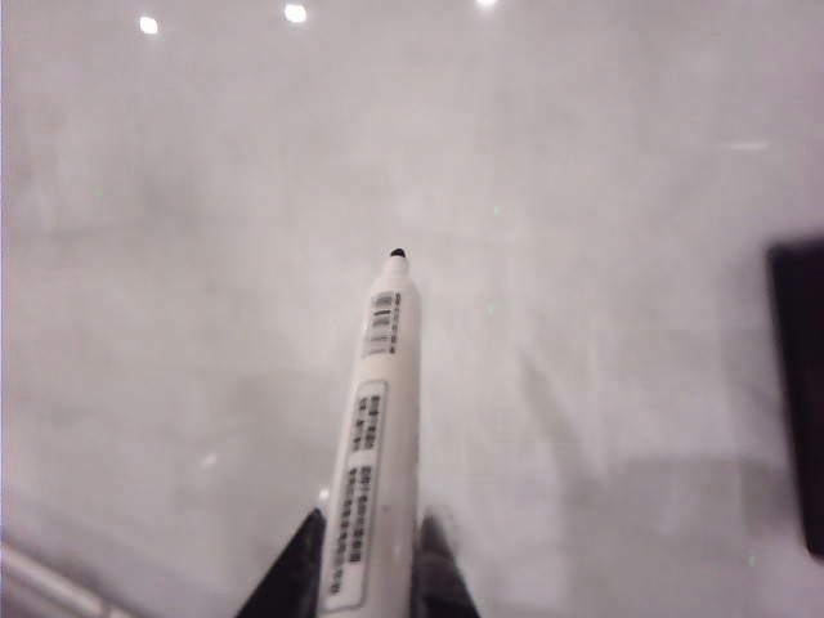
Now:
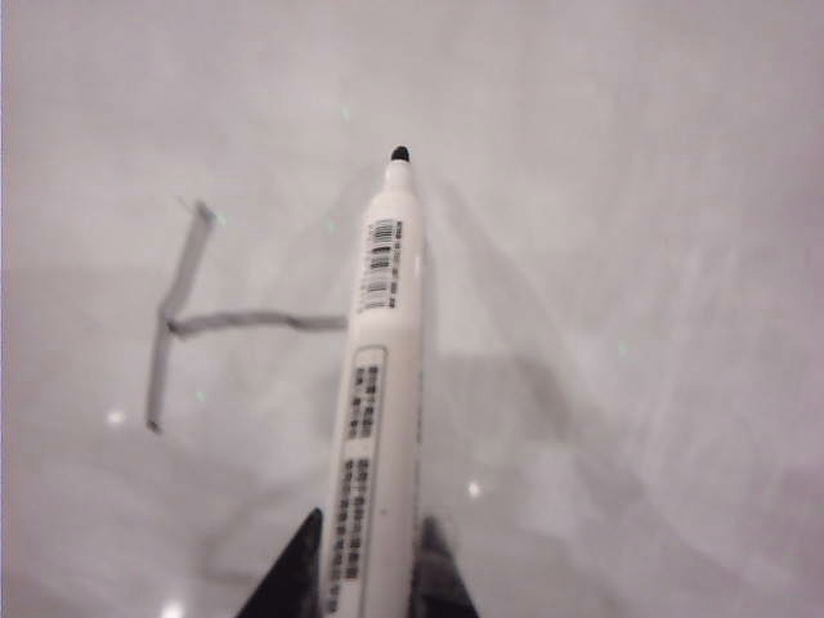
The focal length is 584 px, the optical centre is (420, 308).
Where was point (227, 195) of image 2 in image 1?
[345, 324]
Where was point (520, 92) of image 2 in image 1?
[474, 262]
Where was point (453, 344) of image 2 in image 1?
[465, 396]
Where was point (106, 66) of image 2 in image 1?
[287, 266]
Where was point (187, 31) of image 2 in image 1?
[321, 248]
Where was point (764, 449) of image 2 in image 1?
[645, 450]
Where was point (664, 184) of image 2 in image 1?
[553, 302]
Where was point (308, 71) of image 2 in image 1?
[376, 261]
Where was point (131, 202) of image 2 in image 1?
[301, 331]
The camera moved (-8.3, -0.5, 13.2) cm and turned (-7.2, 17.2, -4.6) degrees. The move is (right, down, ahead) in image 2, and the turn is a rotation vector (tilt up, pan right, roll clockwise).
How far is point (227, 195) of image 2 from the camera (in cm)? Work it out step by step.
In image 1: (345, 324)
Lens distortion: small
Corrected for the turn = (345, 324) rotated by (7.2, -17.2, 4.6) degrees = (155, 234)
Shift in x = 155 − 227 = -72 px
Pixels from centre = 155 − 420 = -265 px
Depth = (focal length × move right − pixels from centre × move ahead) ÷ shift = (584 × (-8.3) − (-265) × 13.2) ÷ (-72) = (-4847.2 − (-3498)) ÷ (-72) = -1349.2 ÷ (-72) = 18.7 cm
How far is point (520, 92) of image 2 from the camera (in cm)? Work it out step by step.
In image 1: (474, 262)
Lens distortion: small
Corrected for the turn = (474, 262) rotated by (7.2, -17.2, 4.6) degrees = (303, 183)
Shift in x = 303 − 520 = -217 px
Pixels from centre = 303 − 420 = -117 px
Depth = (focal length × move right − pixels from centre × move ahead) ÷ shift = (584 × (-8.3) − (-117) × 13.2) ÷ (-217) = (-4847.2 − (-1544.4)) ÷ (-217) = -3302.8 ÷ (-217) = 15.2 cm
